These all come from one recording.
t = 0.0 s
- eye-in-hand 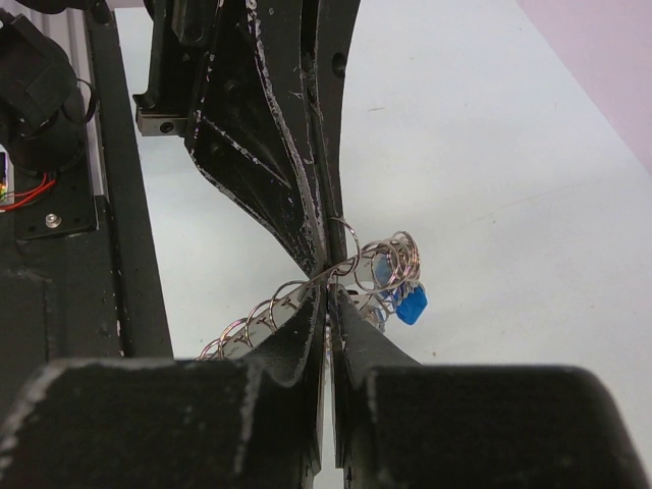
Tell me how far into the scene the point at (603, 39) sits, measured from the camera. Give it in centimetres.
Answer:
61.4 cm.
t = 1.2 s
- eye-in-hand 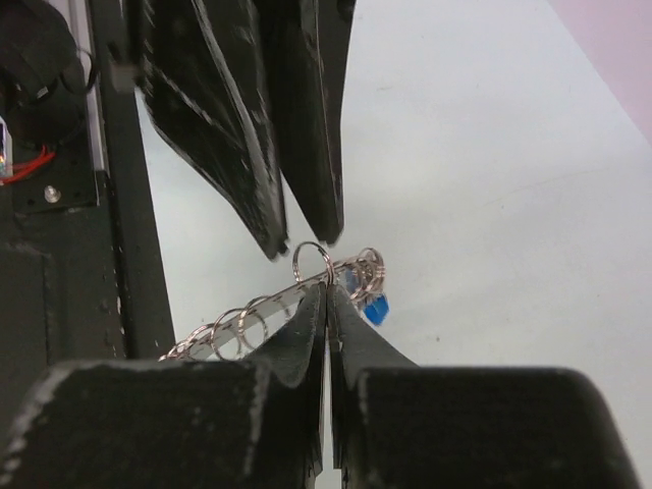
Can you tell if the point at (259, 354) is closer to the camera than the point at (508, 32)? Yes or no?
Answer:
Yes.
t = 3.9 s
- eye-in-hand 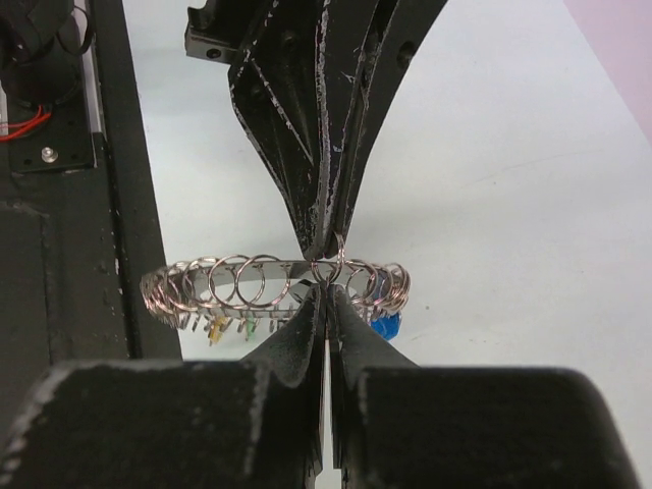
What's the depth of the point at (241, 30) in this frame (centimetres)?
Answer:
16.0 cm.
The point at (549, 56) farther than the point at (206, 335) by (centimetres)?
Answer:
24.5 cm.
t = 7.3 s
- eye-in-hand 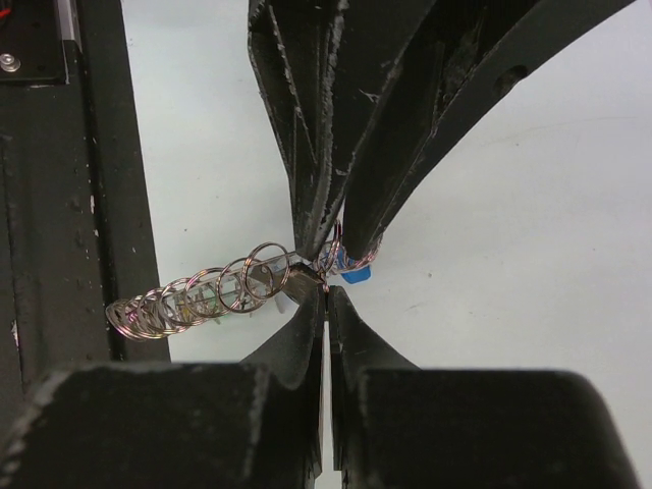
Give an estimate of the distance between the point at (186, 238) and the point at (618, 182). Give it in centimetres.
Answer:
51.1 cm.
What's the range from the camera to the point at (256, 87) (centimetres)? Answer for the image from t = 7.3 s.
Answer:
38.8 cm.
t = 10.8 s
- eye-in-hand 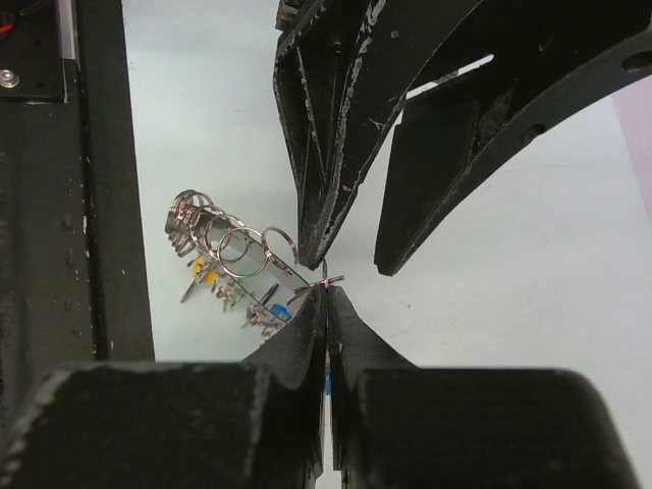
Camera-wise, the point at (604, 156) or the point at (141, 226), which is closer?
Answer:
The point at (141, 226).
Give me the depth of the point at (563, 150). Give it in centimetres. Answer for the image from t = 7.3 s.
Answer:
47.8 cm.
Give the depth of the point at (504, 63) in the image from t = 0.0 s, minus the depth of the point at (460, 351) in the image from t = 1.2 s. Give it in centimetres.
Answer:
24.7 cm.
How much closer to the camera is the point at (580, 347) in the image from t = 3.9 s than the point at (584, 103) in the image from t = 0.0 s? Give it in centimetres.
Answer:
19.6 cm.
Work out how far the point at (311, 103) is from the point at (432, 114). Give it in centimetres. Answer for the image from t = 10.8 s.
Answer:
4.3 cm.
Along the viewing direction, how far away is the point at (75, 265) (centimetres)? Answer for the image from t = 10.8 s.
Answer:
31.8 cm.
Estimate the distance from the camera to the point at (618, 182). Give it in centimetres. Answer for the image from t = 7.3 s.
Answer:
49.1 cm.
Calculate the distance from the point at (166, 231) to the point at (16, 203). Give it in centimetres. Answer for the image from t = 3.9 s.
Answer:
13.7 cm.
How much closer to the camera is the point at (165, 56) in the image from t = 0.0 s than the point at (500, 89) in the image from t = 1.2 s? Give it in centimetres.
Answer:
43.0 cm.
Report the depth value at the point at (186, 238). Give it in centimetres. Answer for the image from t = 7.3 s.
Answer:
34.8 cm.
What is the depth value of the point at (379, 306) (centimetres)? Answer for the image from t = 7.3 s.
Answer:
38.3 cm.
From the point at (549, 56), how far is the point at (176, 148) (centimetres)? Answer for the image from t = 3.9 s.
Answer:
57.6 cm.
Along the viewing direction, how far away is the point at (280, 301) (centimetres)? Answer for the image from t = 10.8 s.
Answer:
37.2 cm.
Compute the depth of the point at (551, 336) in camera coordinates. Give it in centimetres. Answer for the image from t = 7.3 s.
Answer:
42.7 cm.
